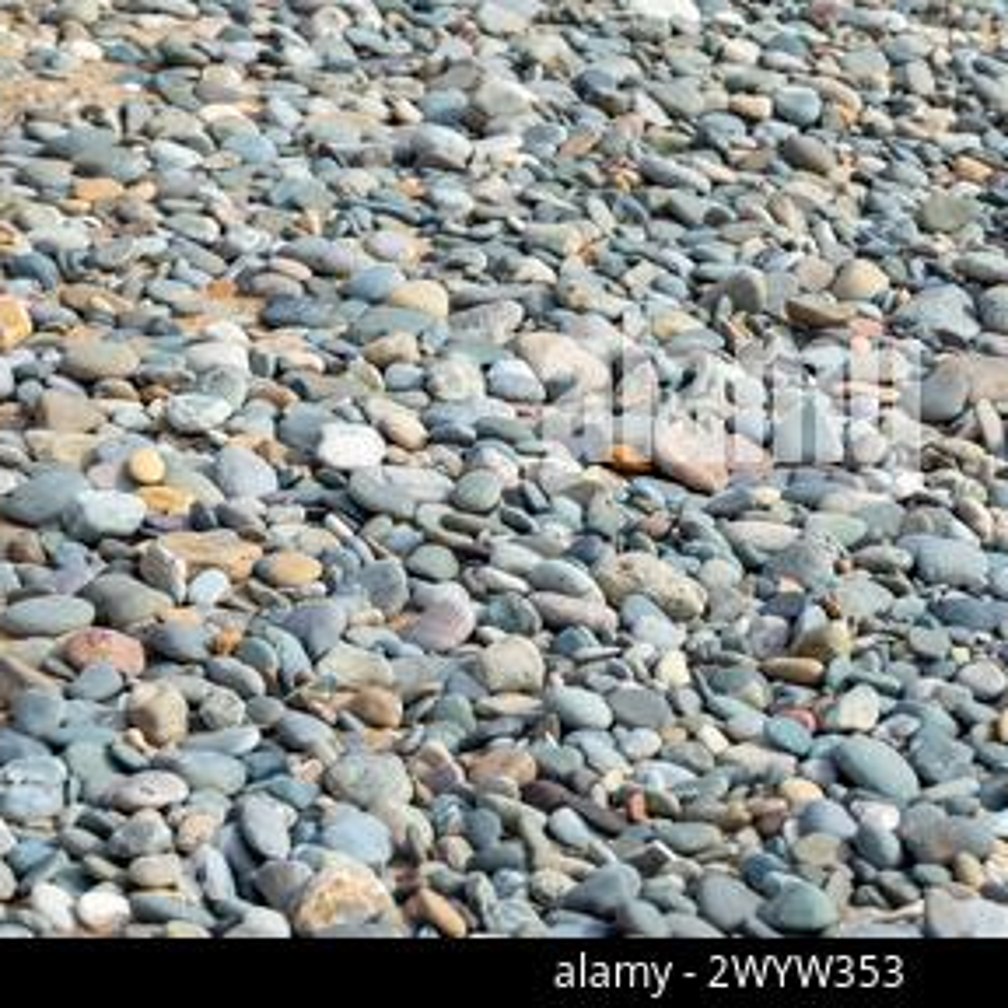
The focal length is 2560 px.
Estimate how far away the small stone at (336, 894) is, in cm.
290.6
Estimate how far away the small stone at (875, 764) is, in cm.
320.9
